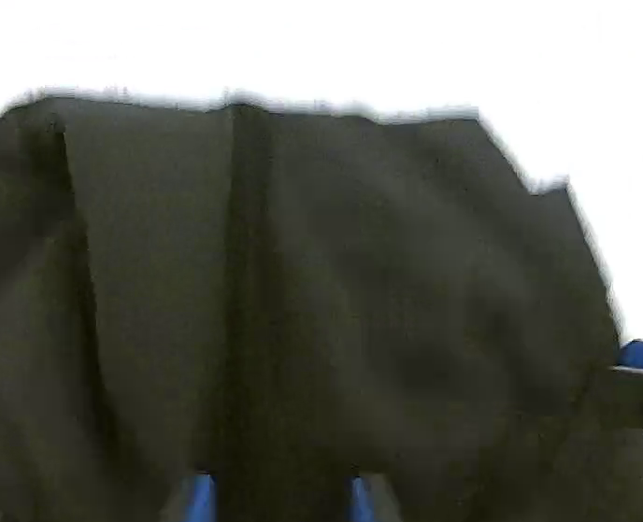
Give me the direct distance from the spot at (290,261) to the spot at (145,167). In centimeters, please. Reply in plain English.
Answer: The spot at (290,261) and the spot at (145,167) sit about 5.9 centimeters from each other.
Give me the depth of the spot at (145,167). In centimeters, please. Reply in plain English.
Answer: From where the picture was taken, the spot at (145,167) is about 18.7 centimeters away.
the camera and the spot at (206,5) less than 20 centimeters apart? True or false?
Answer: false
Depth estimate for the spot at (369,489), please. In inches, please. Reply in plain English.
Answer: The camera is separated from the spot at (369,489) by 4.2 inches.
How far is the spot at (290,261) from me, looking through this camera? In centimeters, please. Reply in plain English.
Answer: The depth of the spot at (290,261) is 18.3 centimeters.
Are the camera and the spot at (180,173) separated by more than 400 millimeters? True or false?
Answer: false
